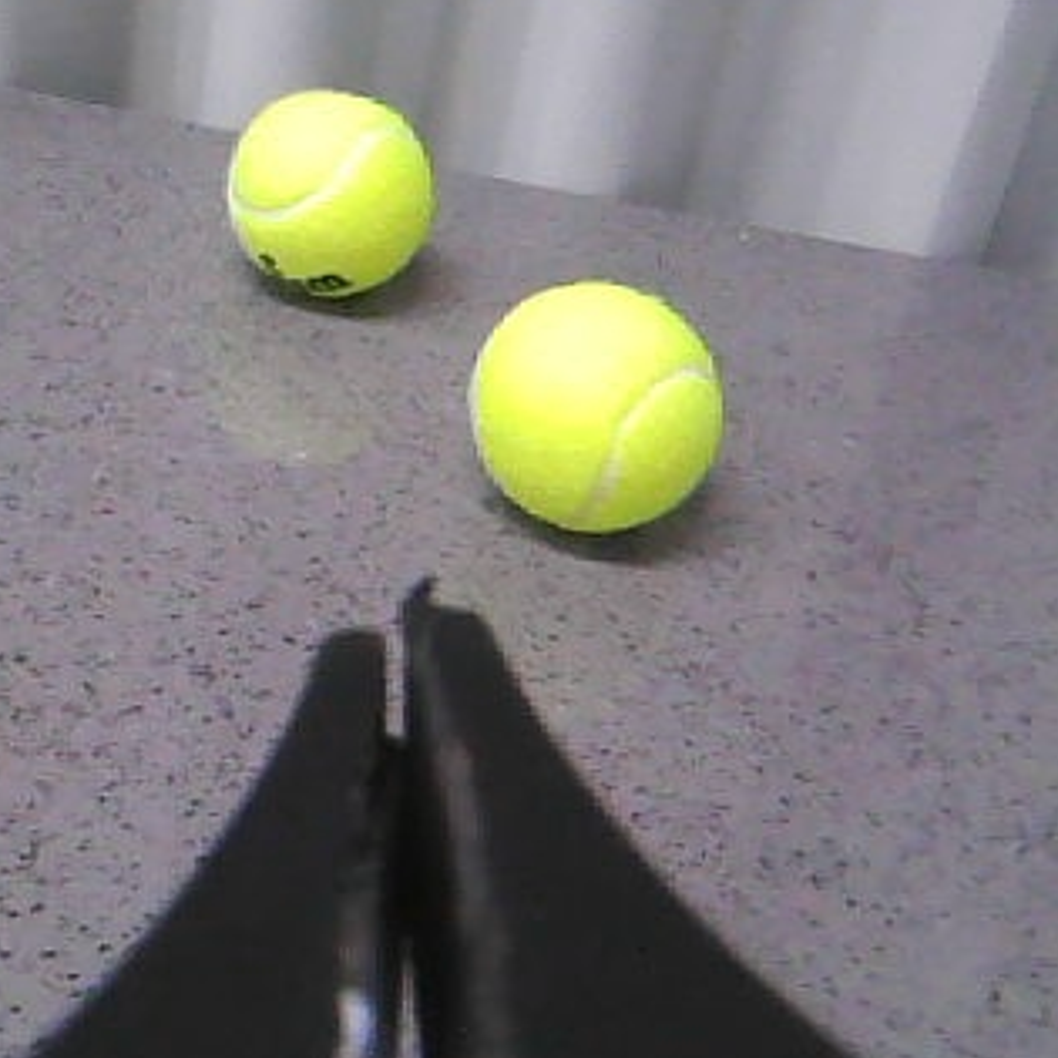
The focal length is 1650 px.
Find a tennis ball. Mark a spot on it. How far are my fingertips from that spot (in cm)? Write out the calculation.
Where the fingertips would meet: pixel (418, 744), depth ≈ 11.7 cm
Tennis ball: pixel (592, 387), depth ≈ 41.6 cm
Ahead = object depth − fingertip depth = 41.6 − 11.7 = 29.9 cm
Right of the fingertips ≈ 5.2 cm
Down from the fingertips ≈ -0.7 cm
Distance = √(ahead² + right² + down²) = √(29.9² + 5.2² + (-0.7)²) = 30.4 cm
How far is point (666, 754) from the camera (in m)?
0.373
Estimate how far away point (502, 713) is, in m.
0.098
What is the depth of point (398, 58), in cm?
68.2
